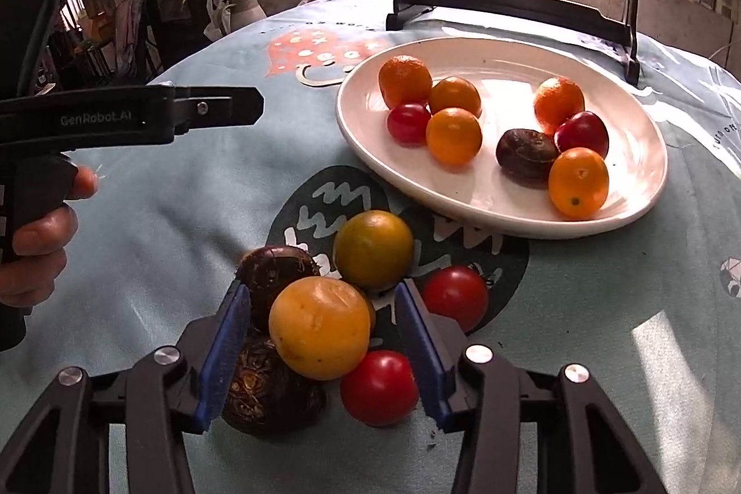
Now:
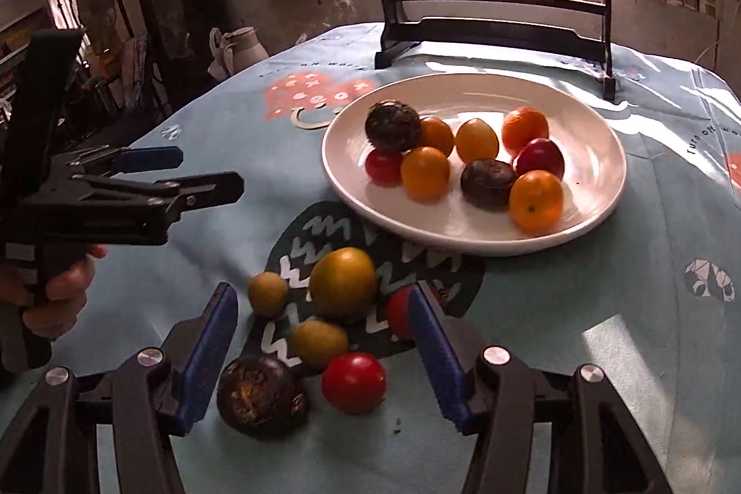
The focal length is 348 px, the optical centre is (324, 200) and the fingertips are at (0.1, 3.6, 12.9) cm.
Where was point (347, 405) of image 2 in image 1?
[371, 416]
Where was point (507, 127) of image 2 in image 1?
[541, 98]
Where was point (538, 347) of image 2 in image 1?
[589, 344]
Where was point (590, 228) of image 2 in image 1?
[642, 214]
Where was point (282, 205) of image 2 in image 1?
[286, 169]
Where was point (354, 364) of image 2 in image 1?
[382, 366]
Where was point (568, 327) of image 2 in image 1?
[617, 323]
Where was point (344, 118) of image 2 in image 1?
[359, 74]
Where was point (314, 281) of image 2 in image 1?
[340, 248]
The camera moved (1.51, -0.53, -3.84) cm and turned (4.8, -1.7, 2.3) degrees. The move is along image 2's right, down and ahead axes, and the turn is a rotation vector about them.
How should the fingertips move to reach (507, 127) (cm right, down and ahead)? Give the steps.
Same point in image 1: (541, 98)
Lens distortion: too large to triangulate
Depth: about 23.7 cm
Right of the camera: about 14.1 cm
Down from the camera: about -5.6 cm
From the fingertips = (right, down, depth) - fingertips = (14.1, -5.6, 23.7) - (0.1, 3.6, 12.9) = (14.0, -9.2, 10.8) cm
Between the fingers? no
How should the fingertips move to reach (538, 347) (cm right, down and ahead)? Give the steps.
Same point in image 1: (589, 344)
Lens distortion: too large to triangulate
Depth: about 14.3 cm
Right of the camera: about 11.1 cm
Down from the camera: about 7.6 cm
From the fingertips = (right, down, depth) - fingertips = (11.1, 7.6, 14.3) - (0.1, 3.6, 12.9) = (11.0, 4.0, 1.4) cm
Between the fingers? no
